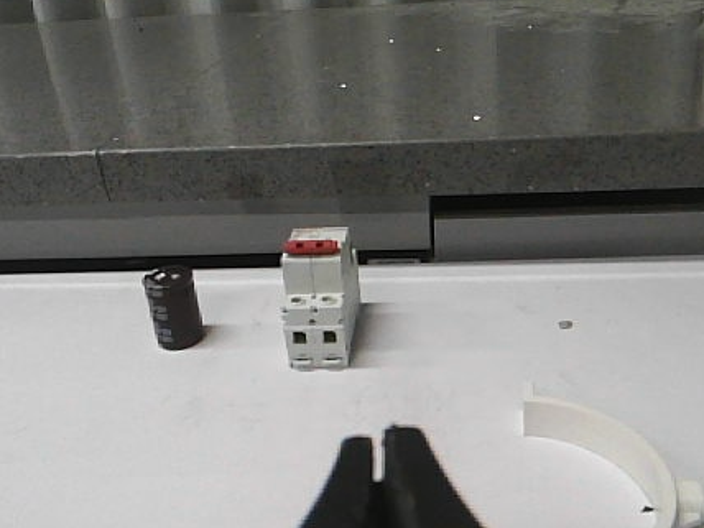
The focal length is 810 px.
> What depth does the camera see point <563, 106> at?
58 cm.
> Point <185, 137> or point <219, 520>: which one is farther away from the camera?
Point <185, 137>.
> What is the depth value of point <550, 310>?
52 cm.
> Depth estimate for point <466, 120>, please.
57 cm.
